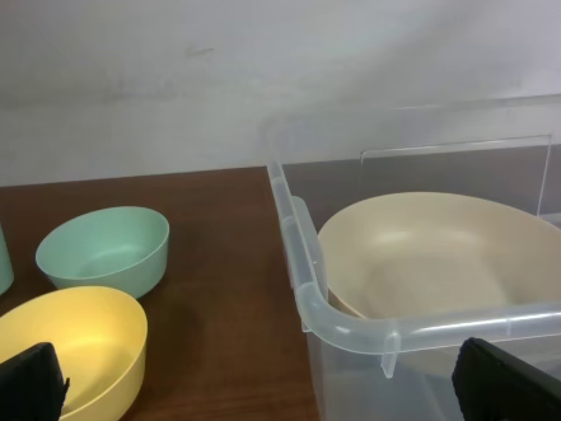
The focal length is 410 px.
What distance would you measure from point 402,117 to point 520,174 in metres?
0.148

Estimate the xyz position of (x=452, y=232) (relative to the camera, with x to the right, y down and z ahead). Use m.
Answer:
(0.157, 0.020, 0.386)

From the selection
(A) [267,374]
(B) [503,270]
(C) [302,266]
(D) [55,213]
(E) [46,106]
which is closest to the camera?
(C) [302,266]

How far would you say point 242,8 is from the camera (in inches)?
20.65

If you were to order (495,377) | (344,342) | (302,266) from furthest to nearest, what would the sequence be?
(302,266), (344,342), (495,377)

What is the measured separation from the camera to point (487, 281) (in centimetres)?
35.7

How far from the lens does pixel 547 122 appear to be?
1.329ft

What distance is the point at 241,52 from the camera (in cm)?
54.9

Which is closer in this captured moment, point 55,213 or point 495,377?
point 495,377

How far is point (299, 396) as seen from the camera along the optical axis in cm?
27.8

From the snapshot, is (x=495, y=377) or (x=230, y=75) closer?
(x=495, y=377)

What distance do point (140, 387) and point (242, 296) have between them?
0.116 metres

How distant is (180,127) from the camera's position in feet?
1.926

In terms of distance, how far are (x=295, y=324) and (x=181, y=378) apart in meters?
0.098

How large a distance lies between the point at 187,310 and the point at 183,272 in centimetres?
5.6

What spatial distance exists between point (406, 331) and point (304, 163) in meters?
0.255

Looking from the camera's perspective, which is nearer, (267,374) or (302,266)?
(302,266)

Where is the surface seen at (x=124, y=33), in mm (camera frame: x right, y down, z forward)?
(-202, -228, 524)

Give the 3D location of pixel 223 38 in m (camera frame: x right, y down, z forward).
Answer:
(-0.075, -0.224, 0.539)

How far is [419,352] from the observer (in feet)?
0.599

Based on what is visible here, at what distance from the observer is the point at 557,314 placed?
0.170 meters

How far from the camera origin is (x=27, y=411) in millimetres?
79

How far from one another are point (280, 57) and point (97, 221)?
1.050ft
